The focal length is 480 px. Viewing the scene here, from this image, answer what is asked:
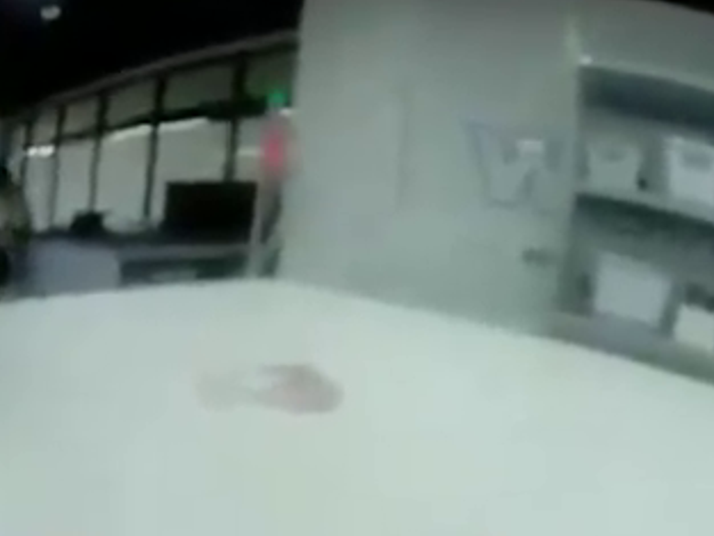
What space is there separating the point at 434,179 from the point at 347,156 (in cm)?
66.3

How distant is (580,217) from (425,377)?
8.734 feet

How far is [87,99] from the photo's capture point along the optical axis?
4.507 metres

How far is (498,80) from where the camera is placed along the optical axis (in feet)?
10.465

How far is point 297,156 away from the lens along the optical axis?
3665 mm

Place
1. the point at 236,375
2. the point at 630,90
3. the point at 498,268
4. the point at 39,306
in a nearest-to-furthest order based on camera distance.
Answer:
the point at 236,375 < the point at 39,306 < the point at 630,90 < the point at 498,268

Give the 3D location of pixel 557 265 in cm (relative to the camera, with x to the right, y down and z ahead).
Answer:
(129.9, -5.4, 294.4)

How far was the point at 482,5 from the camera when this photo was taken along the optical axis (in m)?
3.163

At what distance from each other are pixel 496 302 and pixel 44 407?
3.006 m

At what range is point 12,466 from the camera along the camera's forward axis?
0.225 m

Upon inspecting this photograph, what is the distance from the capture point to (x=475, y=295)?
314.7 cm

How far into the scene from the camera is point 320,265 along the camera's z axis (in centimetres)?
359.6

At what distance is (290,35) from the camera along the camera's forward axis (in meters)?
3.854

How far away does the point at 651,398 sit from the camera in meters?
0.644

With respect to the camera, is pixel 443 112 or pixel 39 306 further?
pixel 443 112

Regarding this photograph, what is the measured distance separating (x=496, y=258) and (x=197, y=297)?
2525 millimetres

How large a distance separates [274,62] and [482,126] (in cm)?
184.8

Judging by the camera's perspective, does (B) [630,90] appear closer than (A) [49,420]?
No

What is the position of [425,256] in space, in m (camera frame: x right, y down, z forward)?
(0.474, -0.085, 3.328)

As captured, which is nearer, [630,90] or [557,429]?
[557,429]

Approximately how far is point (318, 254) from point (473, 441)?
10.631ft

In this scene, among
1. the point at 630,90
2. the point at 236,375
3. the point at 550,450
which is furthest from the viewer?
the point at 630,90

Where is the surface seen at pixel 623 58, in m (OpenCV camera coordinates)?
(1.930, -1.523, 2.816)
